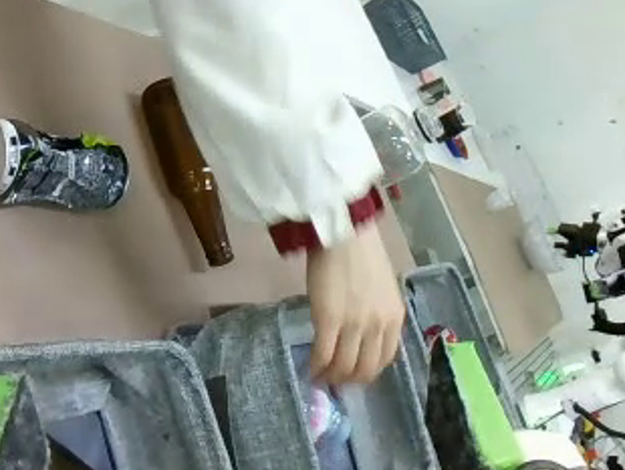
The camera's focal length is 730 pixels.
### Kindly provide the distance between the surface at (154, 450) and the surface at (109, 291). (Unit: centimeters) Round it. Tell me briefly.
14 cm

### Depth order question: does the surface at (119, 386) come after the surface at (603, 150) going away from the camera? (Y/N)
N

### For the surface at (154, 450) and the surface at (176, 293), whose distance to the camera is larger? Tell me briefly.
Looks like the surface at (176, 293).

### From the camera, how far is the surface at (394, 440)? (Unit: centimeters) Round it. Tell me briefly.
Somewhere near 80 cm.

### how far is it the surface at (394, 440) to the surface at (347, 144)
(Unit: centimeters) Round it. Tell me briefly.
Straight line: 40 cm.

### Tell me how far it is between the surface at (176, 293) and the surface at (603, 150). (Unit: centimeters) Round it. Tell me briefly.
Somewhere around 319 cm.

### Distance of the surface at (109, 291) from camera < 70 cm? (Y/N)
Y

### What's the depth to the surface at (347, 144)? (Unit: centimeters) Round it. Tell me briefly.
Estimated at 53 cm.

